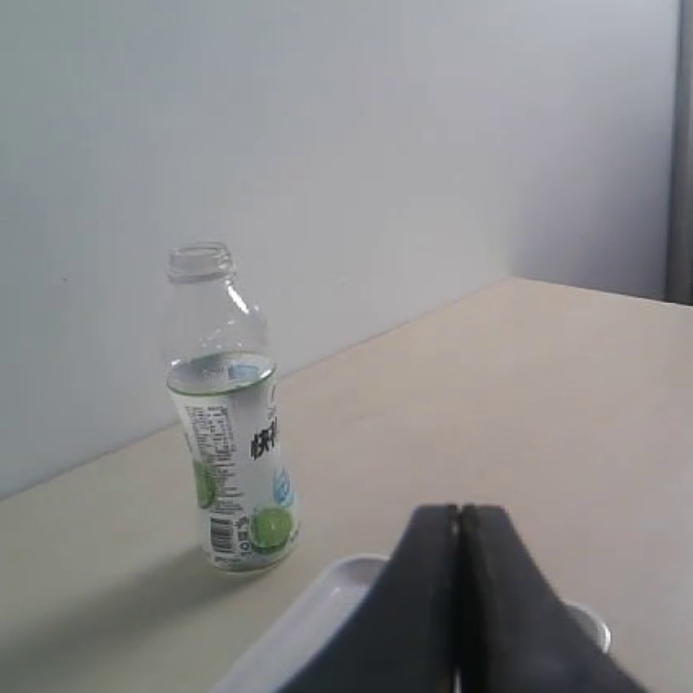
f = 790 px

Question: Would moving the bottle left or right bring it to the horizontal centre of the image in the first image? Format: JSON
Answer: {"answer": "right"}

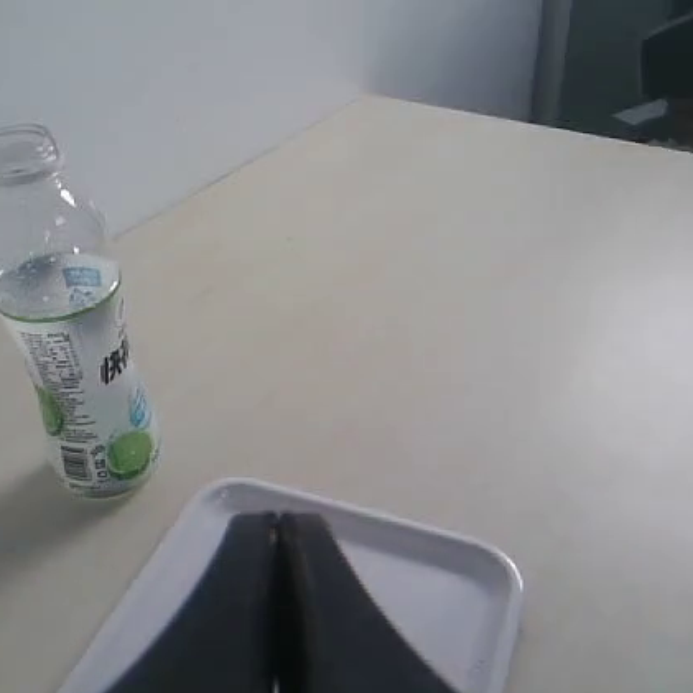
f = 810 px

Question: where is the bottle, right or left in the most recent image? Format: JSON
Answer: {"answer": "left"}

